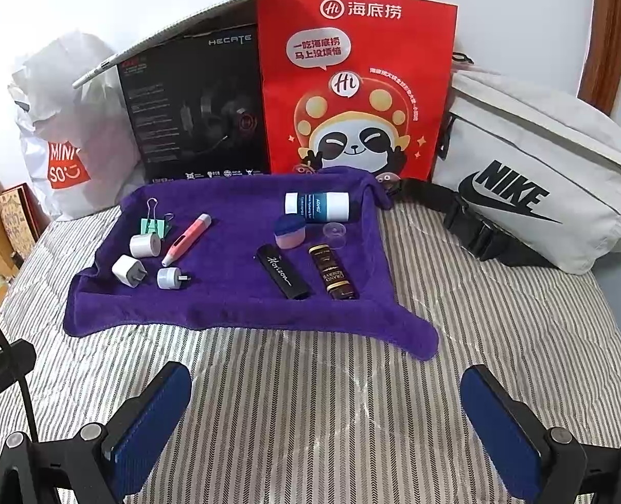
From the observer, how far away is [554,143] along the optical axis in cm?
26.8

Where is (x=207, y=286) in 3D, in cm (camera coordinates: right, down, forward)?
(-10.9, 3.6, 32.2)

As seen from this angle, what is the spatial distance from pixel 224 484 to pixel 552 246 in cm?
43.4

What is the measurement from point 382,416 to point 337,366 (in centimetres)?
5.9

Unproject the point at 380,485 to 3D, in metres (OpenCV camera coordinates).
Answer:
(0.050, 0.172, 0.182)

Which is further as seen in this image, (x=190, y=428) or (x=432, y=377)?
(x=432, y=377)

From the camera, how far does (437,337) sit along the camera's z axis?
252mm

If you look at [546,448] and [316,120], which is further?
[316,120]

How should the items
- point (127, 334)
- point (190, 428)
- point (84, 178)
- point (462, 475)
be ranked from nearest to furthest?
point (462, 475) → point (190, 428) → point (127, 334) → point (84, 178)

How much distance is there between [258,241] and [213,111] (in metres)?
0.19

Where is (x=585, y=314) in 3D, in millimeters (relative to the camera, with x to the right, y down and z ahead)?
(336, 70, 273)

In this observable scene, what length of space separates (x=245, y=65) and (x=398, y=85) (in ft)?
0.62

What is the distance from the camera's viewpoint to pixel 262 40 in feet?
1.01

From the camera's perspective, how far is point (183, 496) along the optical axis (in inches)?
6.92

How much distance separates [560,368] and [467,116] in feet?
1.03

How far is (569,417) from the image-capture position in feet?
0.63

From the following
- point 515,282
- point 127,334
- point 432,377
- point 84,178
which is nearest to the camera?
point 432,377

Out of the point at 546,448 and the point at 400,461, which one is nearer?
the point at 546,448

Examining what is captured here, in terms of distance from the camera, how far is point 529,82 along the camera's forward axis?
27.5 centimetres

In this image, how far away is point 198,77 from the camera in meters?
0.35

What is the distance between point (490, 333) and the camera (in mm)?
270

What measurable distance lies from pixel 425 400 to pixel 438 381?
2.3 centimetres

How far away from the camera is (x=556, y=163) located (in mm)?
271
